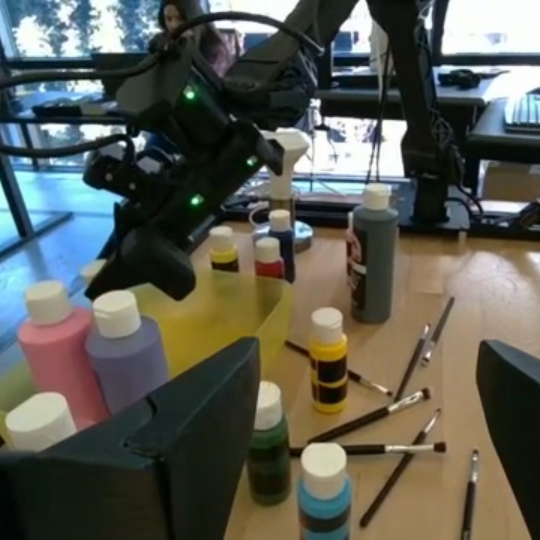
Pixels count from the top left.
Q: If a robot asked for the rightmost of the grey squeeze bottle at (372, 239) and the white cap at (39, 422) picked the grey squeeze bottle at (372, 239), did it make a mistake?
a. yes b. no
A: b. no
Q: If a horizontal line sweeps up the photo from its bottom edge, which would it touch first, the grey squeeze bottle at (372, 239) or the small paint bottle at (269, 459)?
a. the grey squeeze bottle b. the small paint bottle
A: b. the small paint bottle
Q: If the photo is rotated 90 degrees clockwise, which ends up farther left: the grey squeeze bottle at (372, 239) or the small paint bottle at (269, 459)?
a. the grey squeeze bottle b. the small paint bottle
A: b. the small paint bottle
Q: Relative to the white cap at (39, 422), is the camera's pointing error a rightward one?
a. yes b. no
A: a. yes
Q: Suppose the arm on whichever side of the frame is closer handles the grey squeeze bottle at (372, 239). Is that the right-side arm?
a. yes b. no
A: a. yes
